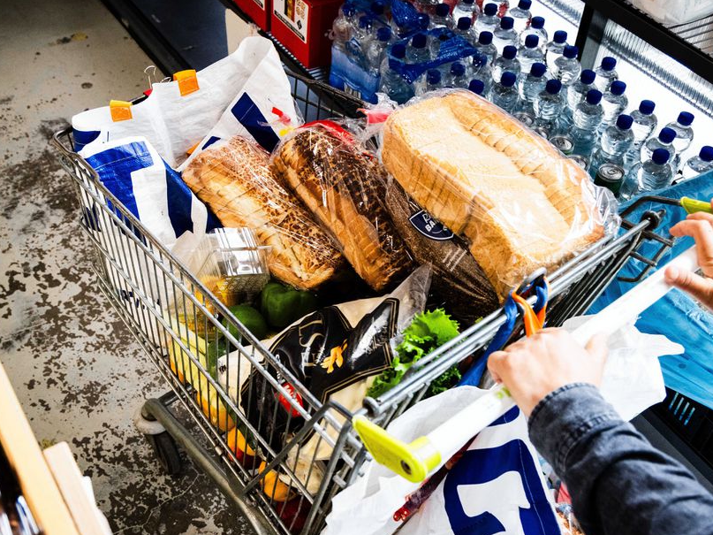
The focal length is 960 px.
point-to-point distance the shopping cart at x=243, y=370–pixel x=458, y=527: 34.8 centimeters
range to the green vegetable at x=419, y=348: 116.1 centimeters
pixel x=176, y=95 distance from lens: 154.6 centimeters
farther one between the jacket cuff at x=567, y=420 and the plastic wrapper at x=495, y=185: the plastic wrapper
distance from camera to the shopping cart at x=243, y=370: 125.4 centimeters
